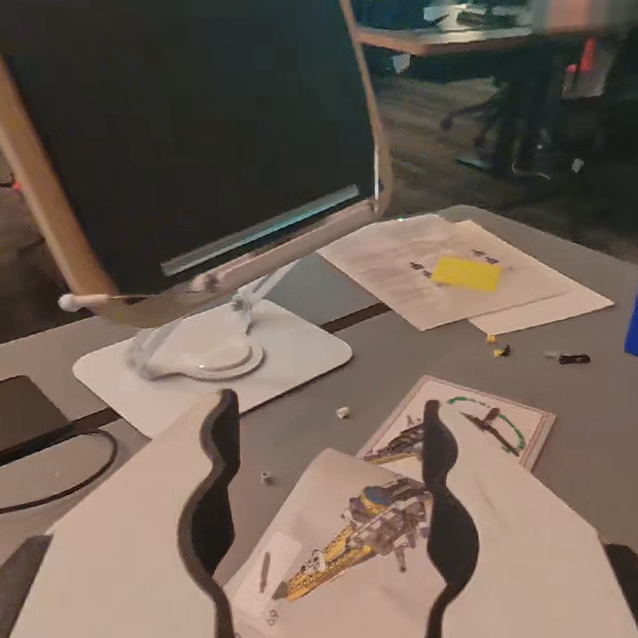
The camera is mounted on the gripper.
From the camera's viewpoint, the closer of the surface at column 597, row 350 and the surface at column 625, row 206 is the surface at column 597, row 350.
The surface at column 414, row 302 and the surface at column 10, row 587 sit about 68.5 centimeters from each other.
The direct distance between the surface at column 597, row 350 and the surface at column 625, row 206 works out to 283.2 centimeters.
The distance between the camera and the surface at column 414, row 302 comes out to 74.8 centimeters.
